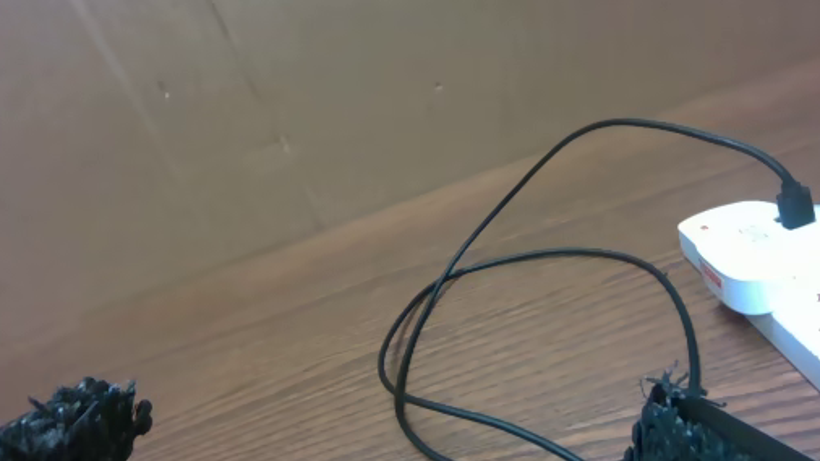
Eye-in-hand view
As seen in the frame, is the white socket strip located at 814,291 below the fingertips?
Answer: no
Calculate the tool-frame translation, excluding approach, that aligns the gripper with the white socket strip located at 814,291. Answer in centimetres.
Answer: 21.7 to the right, 7.5 down
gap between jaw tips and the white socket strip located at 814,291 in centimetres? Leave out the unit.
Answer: 27.8
